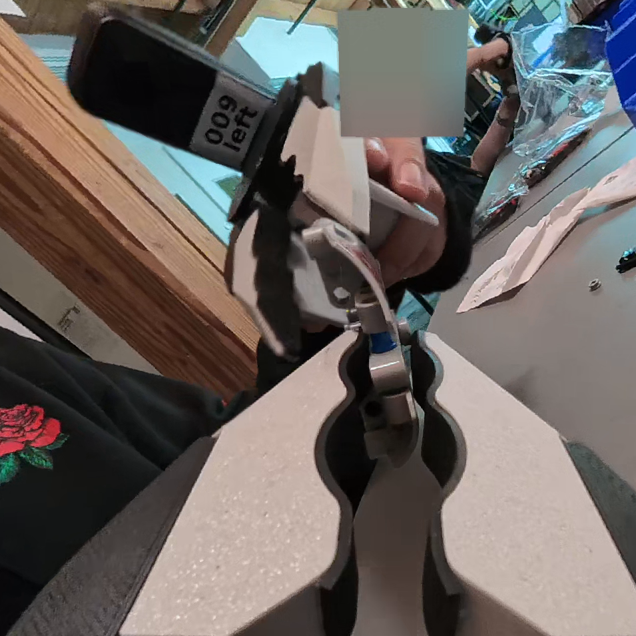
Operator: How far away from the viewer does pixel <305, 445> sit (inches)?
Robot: Looks like 3.6 inches.
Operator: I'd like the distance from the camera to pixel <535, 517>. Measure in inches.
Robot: Pixel <535, 517> sits about 2.9 inches away.
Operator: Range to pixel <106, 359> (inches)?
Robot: Approximately 123.0 inches.
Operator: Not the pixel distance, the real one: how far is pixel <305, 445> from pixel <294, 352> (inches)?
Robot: Around 3.4 inches, point to point.
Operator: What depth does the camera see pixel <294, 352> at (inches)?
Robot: 7.0 inches.
